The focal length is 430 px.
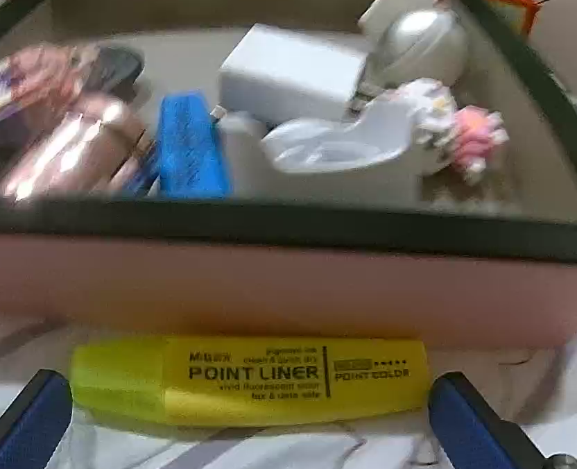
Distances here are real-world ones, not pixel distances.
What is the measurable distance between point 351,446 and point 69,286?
85mm

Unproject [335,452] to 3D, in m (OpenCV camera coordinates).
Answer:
(0.013, 0.057, 0.102)

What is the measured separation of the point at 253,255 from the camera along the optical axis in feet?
0.273

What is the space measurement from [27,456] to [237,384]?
5.5 centimetres

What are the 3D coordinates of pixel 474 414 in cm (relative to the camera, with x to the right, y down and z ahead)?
(4.3, 4.0, 8.5)

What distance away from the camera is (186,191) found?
13.5cm

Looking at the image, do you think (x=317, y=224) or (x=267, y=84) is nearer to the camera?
(x=317, y=224)

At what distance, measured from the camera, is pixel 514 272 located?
8.4 centimetres

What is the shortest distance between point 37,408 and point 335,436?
7.6 cm

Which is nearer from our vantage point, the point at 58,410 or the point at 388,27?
the point at 58,410

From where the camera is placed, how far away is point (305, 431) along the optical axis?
105mm

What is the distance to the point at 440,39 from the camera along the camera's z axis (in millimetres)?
168

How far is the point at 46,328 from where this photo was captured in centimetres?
11.9

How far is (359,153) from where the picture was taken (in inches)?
4.12

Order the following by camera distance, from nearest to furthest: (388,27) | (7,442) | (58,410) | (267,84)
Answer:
(7,442)
(58,410)
(267,84)
(388,27)

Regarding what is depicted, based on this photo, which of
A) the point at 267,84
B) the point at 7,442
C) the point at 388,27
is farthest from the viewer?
the point at 388,27

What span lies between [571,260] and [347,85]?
0.313ft

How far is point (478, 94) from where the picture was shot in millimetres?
193

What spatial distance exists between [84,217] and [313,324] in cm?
6.1

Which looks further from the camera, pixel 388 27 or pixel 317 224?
pixel 388 27

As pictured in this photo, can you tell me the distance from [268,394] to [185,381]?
2.1cm

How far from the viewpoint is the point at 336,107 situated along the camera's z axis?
13.9 cm

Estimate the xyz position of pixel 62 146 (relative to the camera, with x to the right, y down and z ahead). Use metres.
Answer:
(-0.067, -0.027, 0.114)
